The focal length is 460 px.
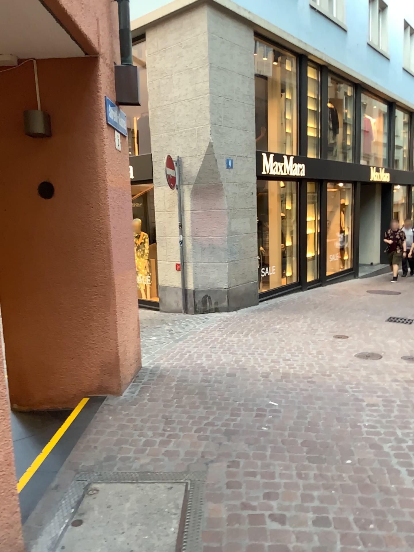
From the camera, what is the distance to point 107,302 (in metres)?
3.87

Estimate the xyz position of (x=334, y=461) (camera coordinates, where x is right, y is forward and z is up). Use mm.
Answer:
(765, 2732, -1143)

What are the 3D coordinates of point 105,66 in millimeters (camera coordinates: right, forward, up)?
(-828, 3775, 1675)

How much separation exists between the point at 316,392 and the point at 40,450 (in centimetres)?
226

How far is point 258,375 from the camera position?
441 centimetres

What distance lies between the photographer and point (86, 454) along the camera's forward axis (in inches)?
111

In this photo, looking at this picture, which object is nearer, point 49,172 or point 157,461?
point 157,461

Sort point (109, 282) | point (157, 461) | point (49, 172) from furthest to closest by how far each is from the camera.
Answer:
point (109, 282)
point (49, 172)
point (157, 461)

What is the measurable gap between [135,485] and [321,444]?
1219 mm

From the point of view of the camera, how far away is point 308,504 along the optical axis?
2.31 metres

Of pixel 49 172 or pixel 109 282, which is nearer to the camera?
pixel 49 172

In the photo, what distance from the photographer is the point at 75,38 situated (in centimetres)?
307

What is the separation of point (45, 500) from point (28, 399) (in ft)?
5.45

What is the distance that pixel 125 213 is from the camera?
4.13 m

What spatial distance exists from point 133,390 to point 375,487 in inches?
86.4

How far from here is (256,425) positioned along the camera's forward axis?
10.7 ft

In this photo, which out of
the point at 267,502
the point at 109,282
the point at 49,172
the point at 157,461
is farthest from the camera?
the point at 109,282

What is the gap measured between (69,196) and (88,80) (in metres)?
0.91

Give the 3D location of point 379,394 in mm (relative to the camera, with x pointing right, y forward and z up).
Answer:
(1457, 3846, -1048)

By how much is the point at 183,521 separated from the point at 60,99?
10.0 ft

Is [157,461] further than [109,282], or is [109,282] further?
[109,282]

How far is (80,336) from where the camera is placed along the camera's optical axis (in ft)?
12.5

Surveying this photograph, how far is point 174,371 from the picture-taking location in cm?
459
